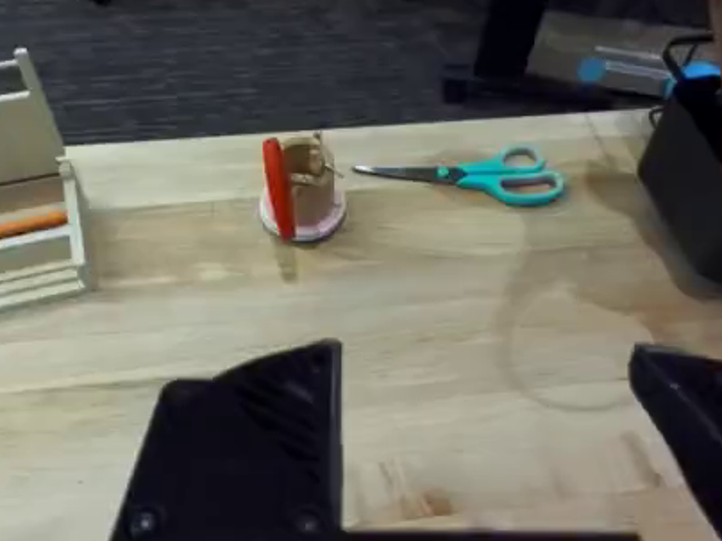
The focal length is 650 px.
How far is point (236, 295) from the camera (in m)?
0.571
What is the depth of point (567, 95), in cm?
193.7
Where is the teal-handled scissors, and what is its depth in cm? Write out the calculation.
Position in the image: (494, 177)
Edge pixels: (388, 176), (563, 176)
Size in the image = 563 - 388 = 175 px
True size ~ 17.4 cm
Distance from the camera = focal length * true size / size in the image = 650 * 17.4 / 175 = 64.6 cm
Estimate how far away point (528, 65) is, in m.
1.955
